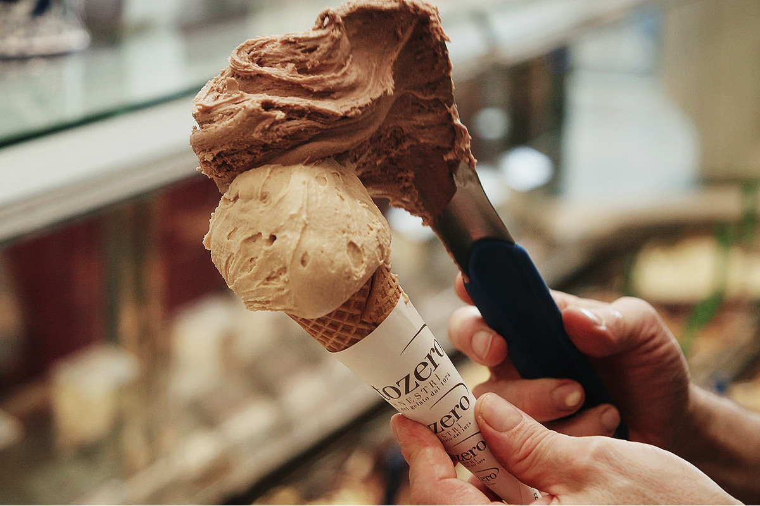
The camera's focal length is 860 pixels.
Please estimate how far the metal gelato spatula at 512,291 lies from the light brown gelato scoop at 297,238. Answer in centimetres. About 12 cm
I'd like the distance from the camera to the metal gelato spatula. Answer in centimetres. About 38 cm
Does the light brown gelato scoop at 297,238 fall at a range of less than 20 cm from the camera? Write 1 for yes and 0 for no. 0
